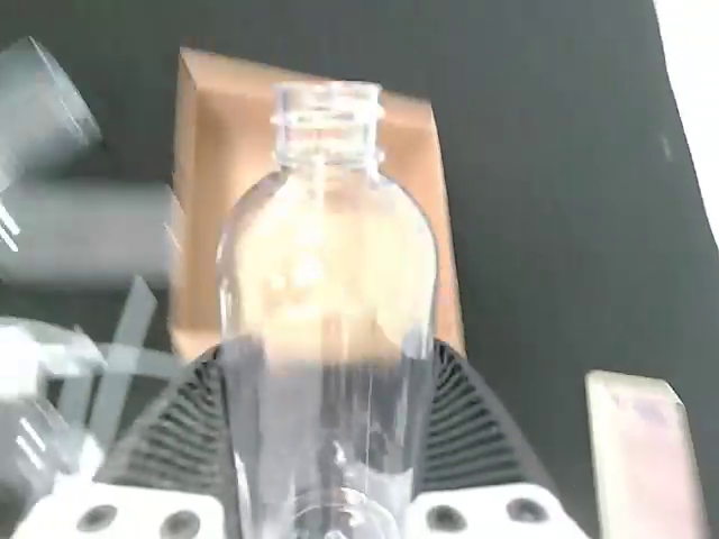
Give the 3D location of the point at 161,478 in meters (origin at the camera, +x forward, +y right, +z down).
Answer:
(0.083, -0.031, 0.035)

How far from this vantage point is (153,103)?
0.318m

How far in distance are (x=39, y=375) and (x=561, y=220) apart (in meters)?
0.364

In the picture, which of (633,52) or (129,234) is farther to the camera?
(633,52)

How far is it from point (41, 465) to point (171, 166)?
17.6cm

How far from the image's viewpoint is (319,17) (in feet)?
1.232

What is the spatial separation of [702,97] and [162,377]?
1.720 feet

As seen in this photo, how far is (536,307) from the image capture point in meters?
0.369

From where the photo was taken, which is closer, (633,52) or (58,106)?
(58,106)

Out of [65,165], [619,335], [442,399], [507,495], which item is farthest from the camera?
[619,335]

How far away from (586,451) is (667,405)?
3.54 inches

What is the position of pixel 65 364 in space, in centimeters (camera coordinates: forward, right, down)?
(27.0, -15.3, 5.4)

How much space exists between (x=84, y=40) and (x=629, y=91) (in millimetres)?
443

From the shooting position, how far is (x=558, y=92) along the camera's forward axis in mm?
435

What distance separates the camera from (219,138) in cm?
32.6

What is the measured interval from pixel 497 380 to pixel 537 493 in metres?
0.276

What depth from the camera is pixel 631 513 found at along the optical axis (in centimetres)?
34.9

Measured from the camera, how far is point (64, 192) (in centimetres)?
29.0

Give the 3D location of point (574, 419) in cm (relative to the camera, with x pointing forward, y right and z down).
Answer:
(35.4, 15.2, 10.8)

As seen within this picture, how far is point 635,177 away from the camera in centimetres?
44.0

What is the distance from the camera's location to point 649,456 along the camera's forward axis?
1.210 ft

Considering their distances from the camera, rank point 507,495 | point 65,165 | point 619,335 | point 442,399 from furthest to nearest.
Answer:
point 619,335, point 65,165, point 442,399, point 507,495
